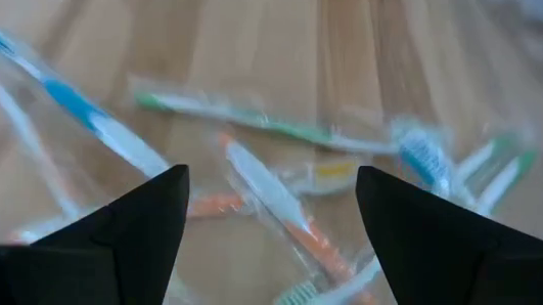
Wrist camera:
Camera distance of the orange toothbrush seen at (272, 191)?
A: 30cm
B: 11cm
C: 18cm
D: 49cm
C: 18cm

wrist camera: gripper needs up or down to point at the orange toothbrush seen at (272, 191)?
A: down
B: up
A: down

